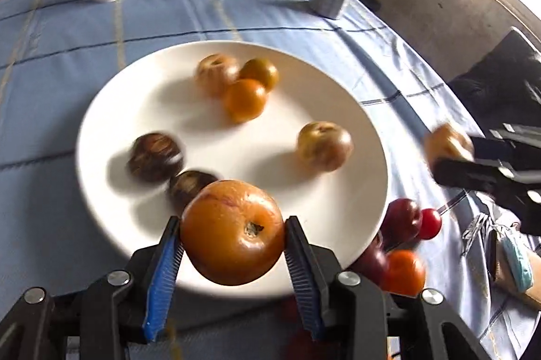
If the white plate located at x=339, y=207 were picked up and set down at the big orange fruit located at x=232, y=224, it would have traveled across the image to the left.
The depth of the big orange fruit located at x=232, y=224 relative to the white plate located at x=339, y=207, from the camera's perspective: closer.
